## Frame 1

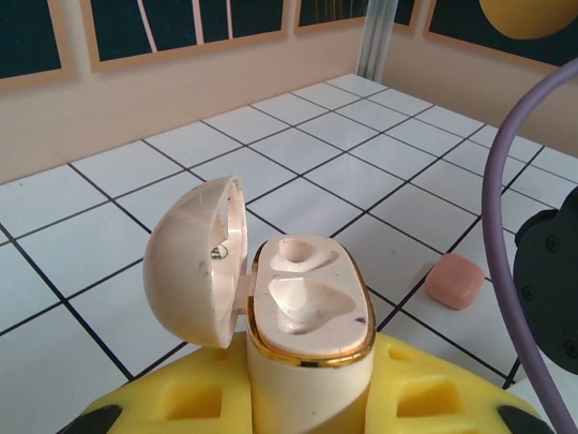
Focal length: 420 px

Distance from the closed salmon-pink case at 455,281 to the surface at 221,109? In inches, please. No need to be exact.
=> 17 inches
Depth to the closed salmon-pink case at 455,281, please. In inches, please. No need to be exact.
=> 15 inches
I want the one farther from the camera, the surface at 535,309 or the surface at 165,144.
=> the surface at 165,144
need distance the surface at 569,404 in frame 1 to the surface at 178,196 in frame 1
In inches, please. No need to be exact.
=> 16 inches
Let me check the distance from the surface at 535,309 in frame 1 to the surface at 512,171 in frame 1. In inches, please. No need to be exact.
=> 20 inches
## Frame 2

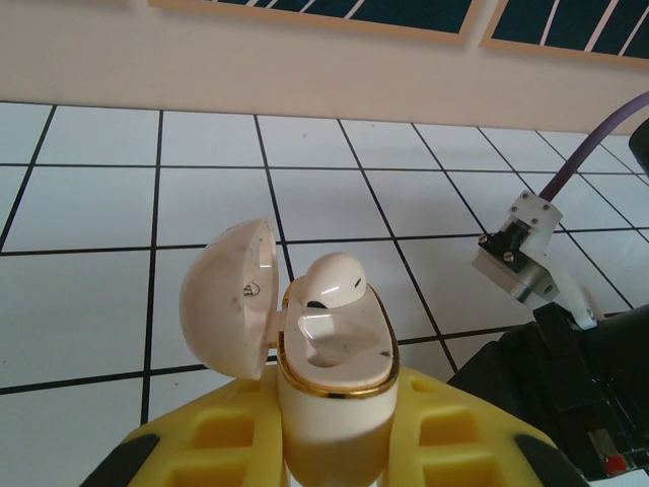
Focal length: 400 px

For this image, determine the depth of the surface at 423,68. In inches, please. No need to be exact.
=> 18 inches
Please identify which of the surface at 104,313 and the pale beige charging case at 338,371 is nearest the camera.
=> the pale beige charging case at 338,371
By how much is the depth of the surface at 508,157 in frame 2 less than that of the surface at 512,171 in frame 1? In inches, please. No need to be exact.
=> 4 inches
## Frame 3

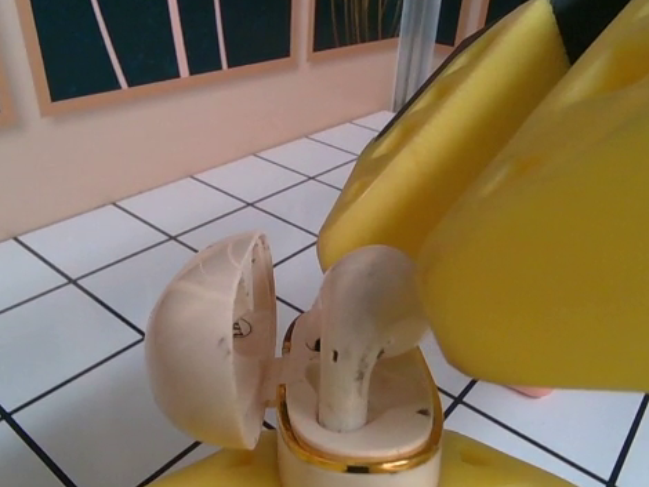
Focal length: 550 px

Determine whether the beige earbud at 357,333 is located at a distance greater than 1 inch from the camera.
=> yes
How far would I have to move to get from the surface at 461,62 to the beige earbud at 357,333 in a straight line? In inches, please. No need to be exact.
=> 2 inches
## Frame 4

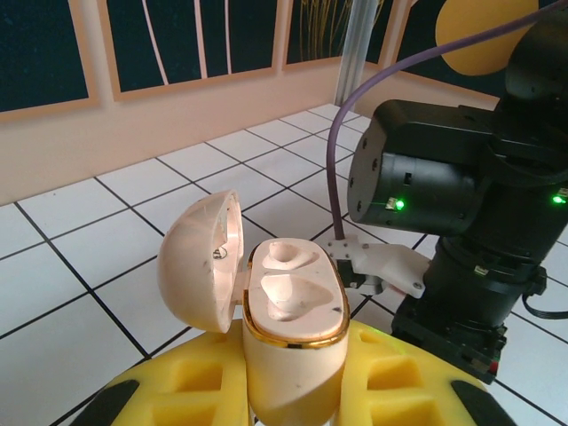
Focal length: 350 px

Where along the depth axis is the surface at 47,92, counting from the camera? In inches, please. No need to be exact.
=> 16 inches
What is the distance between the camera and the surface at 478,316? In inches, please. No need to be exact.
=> 9 inches
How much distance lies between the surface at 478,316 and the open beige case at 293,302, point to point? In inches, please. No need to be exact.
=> 8 inches
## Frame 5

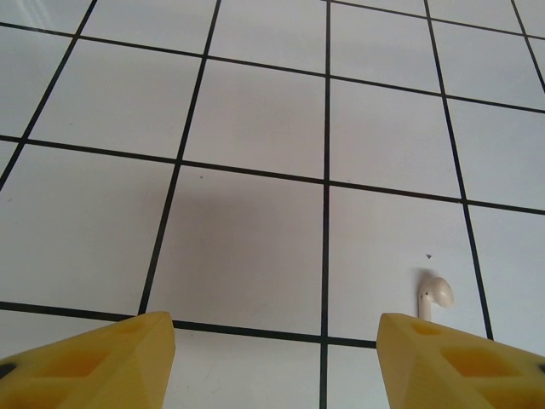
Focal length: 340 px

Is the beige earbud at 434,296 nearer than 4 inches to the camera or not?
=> no
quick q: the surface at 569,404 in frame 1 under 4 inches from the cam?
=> no
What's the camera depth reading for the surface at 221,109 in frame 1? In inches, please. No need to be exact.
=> 26 inches
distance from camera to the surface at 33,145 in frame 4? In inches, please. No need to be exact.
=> 17 inches
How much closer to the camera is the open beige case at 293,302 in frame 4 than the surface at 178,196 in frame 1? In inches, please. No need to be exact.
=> 16 inches
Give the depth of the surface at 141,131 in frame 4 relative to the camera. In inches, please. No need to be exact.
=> 21 inches
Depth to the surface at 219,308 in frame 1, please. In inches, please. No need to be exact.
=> 3 inches
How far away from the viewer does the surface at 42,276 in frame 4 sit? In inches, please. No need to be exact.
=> 14 inches
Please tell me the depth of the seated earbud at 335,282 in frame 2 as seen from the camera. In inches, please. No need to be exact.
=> 3 inches
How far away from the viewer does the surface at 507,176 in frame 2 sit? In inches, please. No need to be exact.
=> 18 inches
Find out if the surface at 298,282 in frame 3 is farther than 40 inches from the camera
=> no
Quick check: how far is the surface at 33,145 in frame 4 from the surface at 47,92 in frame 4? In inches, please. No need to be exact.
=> 3 inches
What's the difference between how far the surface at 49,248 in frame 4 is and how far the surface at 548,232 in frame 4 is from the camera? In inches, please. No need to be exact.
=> 8 inches
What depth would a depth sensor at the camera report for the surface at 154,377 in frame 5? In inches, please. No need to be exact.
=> 3 inches
